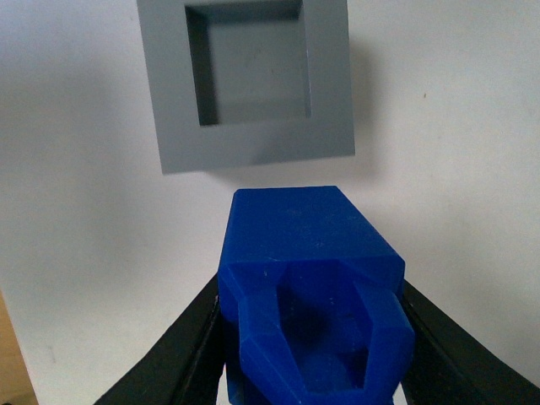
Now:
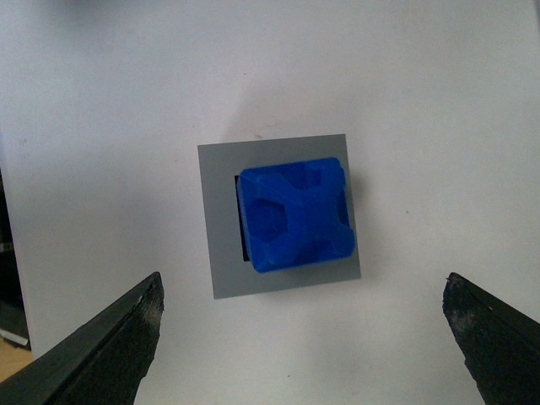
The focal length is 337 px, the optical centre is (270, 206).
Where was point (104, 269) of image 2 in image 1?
[52, 153]
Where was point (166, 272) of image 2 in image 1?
[127, 160]
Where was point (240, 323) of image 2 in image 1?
[214, 221]
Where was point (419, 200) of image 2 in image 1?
[439, 83]
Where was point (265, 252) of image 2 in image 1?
moved
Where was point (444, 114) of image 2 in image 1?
out of view
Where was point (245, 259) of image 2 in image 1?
[202, 124]
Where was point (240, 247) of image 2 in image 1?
[195, 107]
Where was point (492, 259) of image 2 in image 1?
[519, 161]
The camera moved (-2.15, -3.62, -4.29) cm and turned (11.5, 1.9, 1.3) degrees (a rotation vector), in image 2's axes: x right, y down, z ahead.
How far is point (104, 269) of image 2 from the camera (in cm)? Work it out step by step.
Match in image 1: (52, 153)
Lens distortion: small
With the camera's turn undone = (52, 153) rotated by (-11.5, -1.9, -1.3) degrees = (38, 226)
Disparity in x = 38 - 104 = -66 px
Pixels from centre = 38 - 270 = -232 px
Depth = (focal length * move right - pixels from centre * move ahead) / disparity = (337 * (-2.15) - (-232) * (-4.29)) / (-66) = (-724.55 - 995.28) / (-66) = -1719.83 / (-66) = 26.1 cm
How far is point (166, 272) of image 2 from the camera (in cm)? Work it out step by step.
Match in image 1: (127, 160)
Lens distortion: small
With the camera's turn undone = (127, 160) rotated by (-11.5, -1.9, -1.3) degrees = (114, 231)
Disparity in x = 114 - 166 = -52 px
Pixels from centre = 114 - 270 = -156 px
Depth = (focal length * move right - pixels from centre * move ahead) / disparity = (337 * (-2.15) - (-156) * (-4.29)) / (-52) = (-724.55 - 669.24) / (-52) = -1393.79 / (-52) = 26.8 cm
